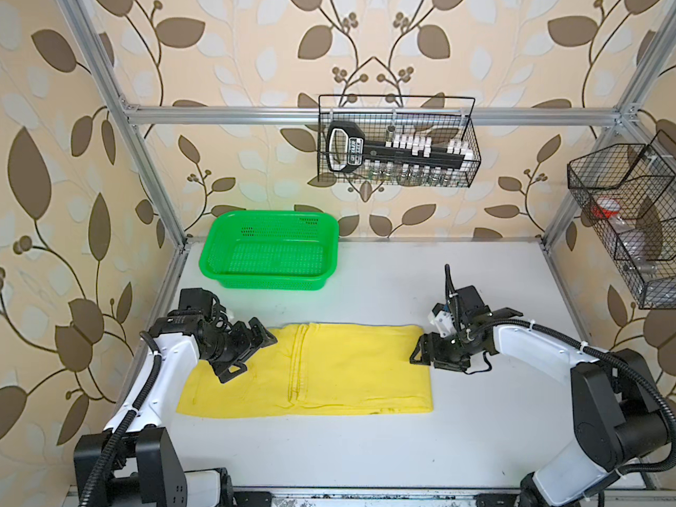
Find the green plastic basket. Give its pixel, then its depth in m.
(245, 249), 1.205 m
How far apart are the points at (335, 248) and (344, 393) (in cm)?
39.4
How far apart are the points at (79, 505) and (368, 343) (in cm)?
68.5
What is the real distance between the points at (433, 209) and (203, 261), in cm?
69.2
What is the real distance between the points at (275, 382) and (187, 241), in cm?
61.0
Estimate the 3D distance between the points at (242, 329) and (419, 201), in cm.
67.1
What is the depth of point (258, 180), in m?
1.093
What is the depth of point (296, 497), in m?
0.782
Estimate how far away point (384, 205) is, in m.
1.161
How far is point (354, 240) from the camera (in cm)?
126.5
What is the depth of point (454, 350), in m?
0.796
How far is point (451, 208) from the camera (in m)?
1.174
